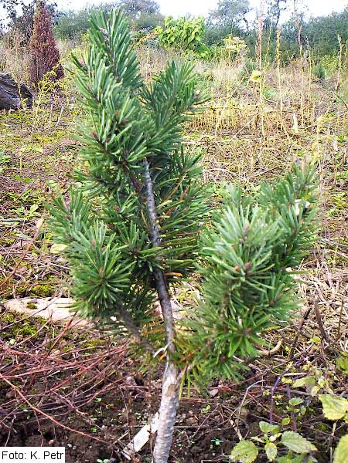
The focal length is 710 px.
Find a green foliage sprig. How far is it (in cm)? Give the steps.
Pixel: (249, 272)
Edges: (201, 383), (295, 166)
Apparent size = sqrt((295 - 201)^2 + (383 - 166)^2) = 236 px
True size: about 19.4 cm
Depth = focal length * true size / apparent size = 710 * 19.4 / 236 = 58.4 cm
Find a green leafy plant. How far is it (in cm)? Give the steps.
Pixel: (273, 445)
Edges: (233, 447), (314, 445)
Apparent size = sqrt((314 - 233)^2 + (447 - 445)^2) = 81 px
True size: about 7.7 cm
Depth = focal length * true size / apparent size = 710 * 7.7 / 81 = 67.5 cm
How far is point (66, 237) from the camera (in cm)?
62.1
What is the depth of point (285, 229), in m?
0.58
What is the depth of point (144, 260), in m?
0.63
